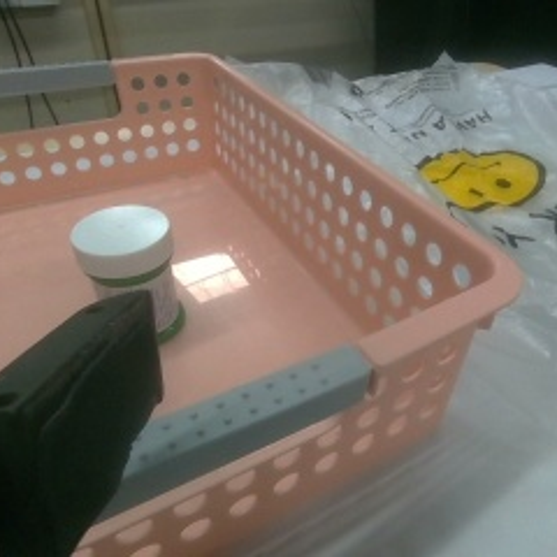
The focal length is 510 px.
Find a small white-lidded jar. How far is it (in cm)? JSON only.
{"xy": [119, 237], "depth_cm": 20.8}
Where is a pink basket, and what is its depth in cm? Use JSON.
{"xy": [321, 261], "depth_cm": 26.9}
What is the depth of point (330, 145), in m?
0.23
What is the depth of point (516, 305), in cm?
27.8
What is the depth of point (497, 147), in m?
0.42
